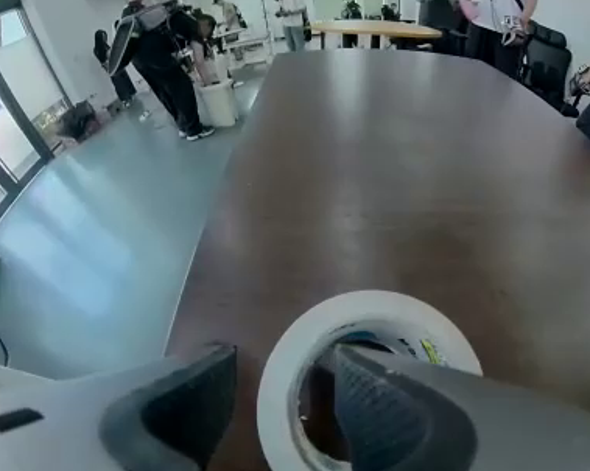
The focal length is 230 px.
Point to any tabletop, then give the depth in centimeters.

[442, 151], 29.8cm

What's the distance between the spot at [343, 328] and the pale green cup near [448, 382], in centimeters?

Not in the image.

